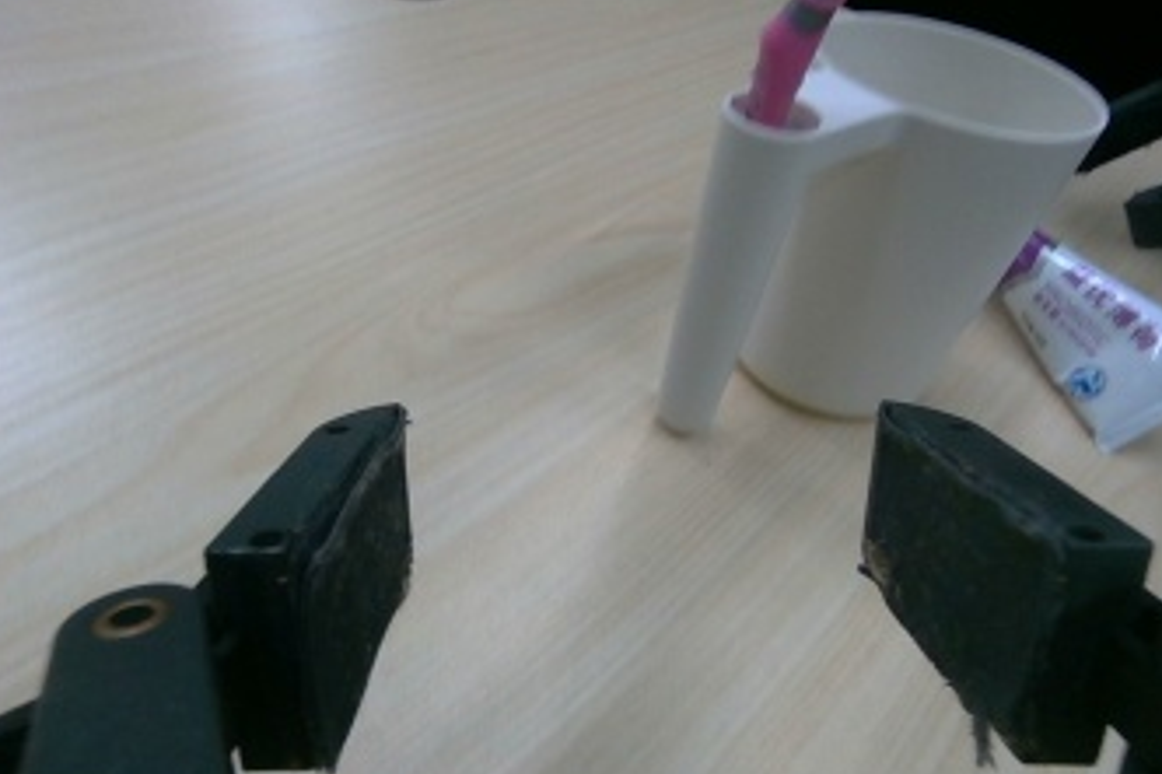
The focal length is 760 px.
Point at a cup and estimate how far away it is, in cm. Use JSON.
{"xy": [873, 211], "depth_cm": 18.6}
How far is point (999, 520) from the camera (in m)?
0.074
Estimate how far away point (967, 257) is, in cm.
19.1
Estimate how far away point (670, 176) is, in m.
0.343
